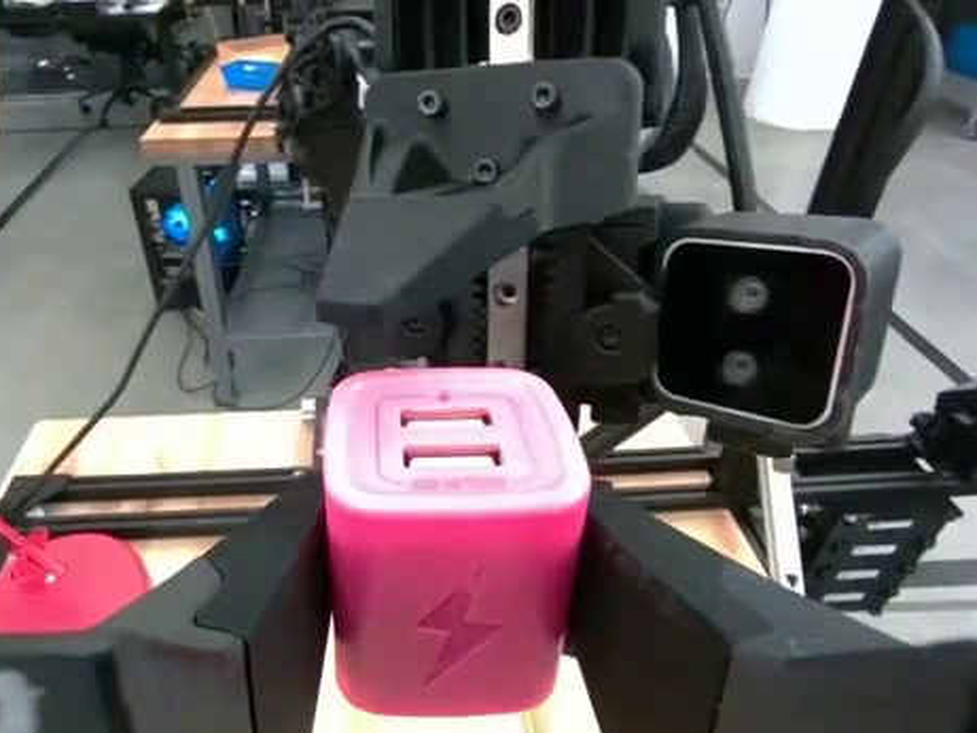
Looking at the pink charger block, how wide is it, in centimeters?
=> 3.1 cm.
Give me the depth of the pink charger block. Give it in centimeters.
=> 8.1 cm.
What size is the pink charger block along its longest edge, in centimeters?
=> 4.8 cm.
